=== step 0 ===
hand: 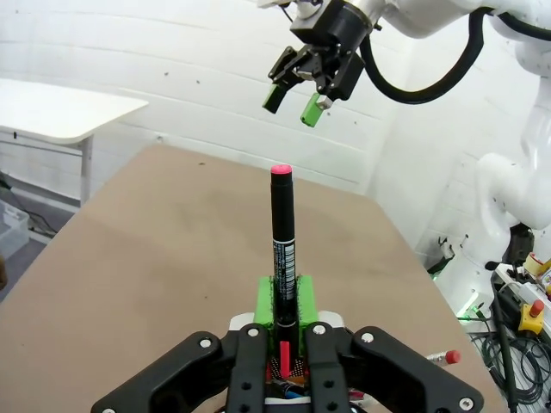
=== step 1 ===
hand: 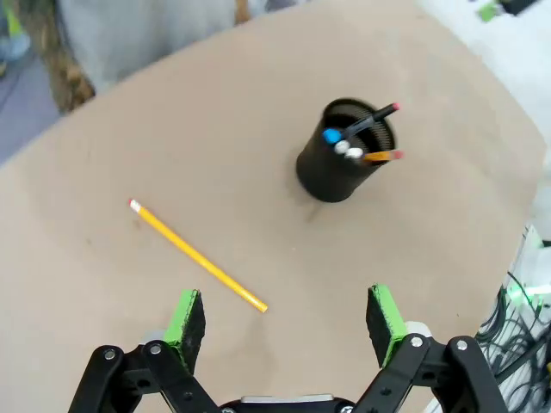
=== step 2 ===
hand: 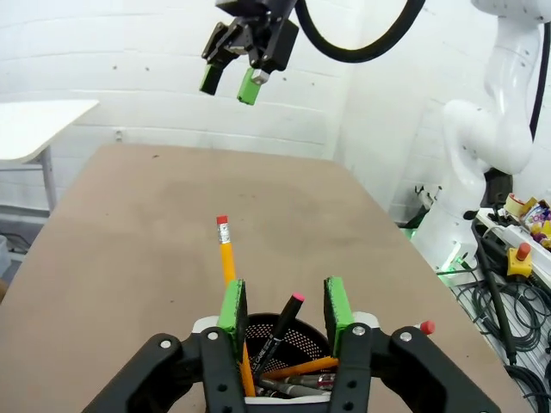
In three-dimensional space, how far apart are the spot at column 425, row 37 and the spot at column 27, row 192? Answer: 8.4 feet
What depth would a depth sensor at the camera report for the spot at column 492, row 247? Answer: 2.6 feet
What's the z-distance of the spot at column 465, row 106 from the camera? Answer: 1.9 feet
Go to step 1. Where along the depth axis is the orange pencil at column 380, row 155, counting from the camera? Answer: 0.9 feet
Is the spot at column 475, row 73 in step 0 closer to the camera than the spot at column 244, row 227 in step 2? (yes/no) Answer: No
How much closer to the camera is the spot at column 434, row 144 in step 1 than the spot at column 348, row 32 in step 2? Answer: 3.1 feet
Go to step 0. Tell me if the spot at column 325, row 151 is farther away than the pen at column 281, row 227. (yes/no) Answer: Yes
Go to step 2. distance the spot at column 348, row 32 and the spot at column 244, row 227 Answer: 4.5 feet
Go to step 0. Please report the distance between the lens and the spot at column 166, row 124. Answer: 5.1 feet
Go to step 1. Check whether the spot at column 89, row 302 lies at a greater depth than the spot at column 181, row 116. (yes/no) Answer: No
